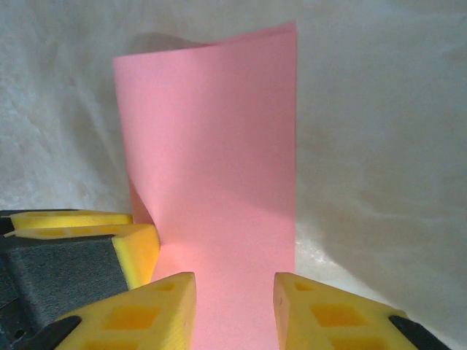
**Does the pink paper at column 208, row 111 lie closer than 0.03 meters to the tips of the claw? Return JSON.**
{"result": false}

